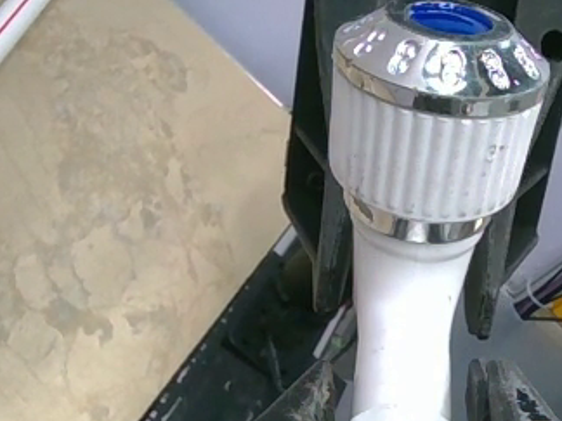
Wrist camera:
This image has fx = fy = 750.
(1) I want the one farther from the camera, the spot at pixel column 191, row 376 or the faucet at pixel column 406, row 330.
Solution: spot at pixel column 191, row 376
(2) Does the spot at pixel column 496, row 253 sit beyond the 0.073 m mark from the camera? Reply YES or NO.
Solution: YES.
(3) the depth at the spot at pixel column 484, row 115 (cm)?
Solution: 11.6
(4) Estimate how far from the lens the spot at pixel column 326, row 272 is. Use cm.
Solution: 18.0
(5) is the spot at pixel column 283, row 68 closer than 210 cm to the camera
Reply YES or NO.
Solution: YES.
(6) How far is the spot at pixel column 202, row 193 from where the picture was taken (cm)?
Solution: 71.1
